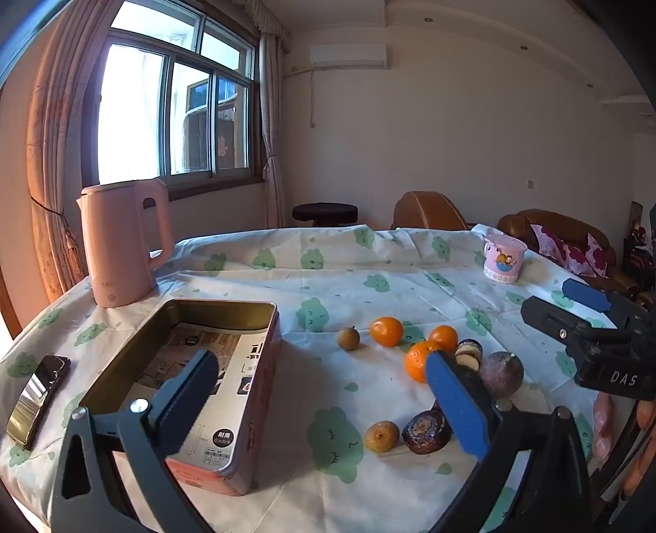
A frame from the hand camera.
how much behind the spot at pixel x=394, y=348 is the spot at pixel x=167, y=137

The spot at pixel x=167, y=137 sits 85.1 cm further back.

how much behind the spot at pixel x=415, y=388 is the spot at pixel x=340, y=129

The spot at pixel x=340, y=129 sits 203.1 cm further back.

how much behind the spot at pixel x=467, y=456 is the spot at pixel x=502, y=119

The spot at pixel x=502, y=119 sits 158.7 cm further back.

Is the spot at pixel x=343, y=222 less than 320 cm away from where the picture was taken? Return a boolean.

True

